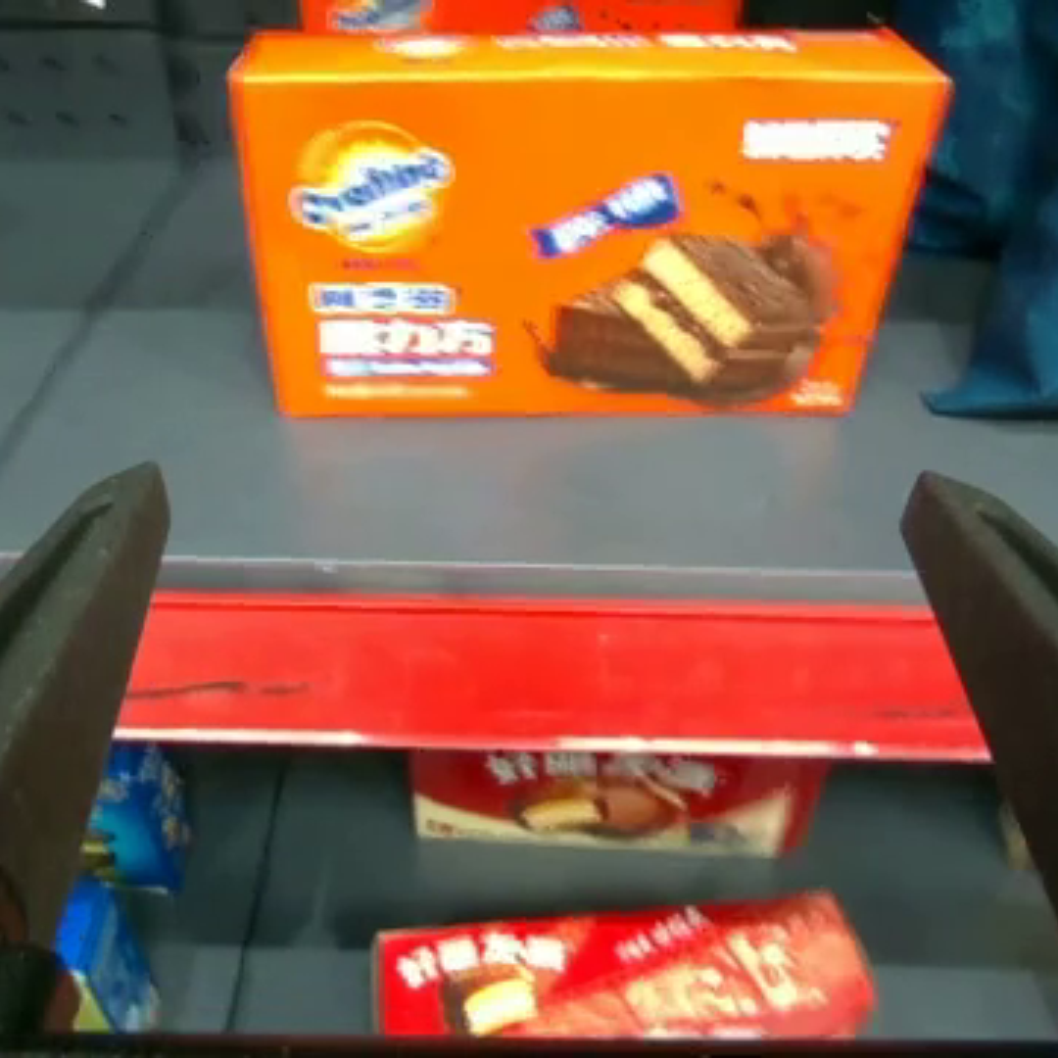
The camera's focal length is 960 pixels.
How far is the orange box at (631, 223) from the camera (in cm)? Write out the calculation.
Actual size ~ 17.9 cm
Edge pixels: (251, 223), (903, 223)
Size in the image = 903 - 251 = 652 px
Distance from the camera = focal length * actual size / size in the image = 960 * 17.9 / 652 = 26.4 cm
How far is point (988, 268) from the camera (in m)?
0.384
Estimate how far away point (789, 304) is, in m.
0.278
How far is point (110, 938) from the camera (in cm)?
49.3
